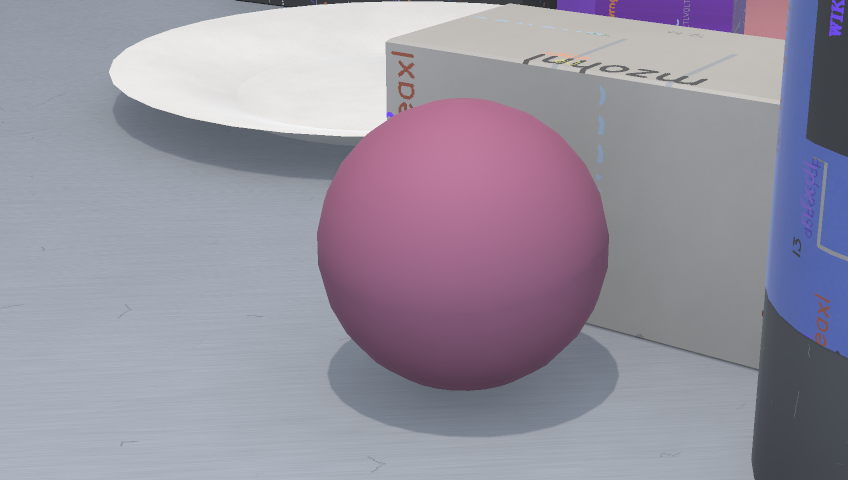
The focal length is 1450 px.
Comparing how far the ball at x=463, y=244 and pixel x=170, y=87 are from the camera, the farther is pixel x=170, y=87.
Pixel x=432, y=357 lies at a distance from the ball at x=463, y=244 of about 3cm.
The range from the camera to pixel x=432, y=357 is 31cm.
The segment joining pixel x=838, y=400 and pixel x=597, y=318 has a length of 11cm.
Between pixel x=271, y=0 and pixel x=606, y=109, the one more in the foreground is pixel x=606, y=109.
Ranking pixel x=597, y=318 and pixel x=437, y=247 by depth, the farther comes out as pixel x=597, y=318.
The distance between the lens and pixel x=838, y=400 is 26cm.
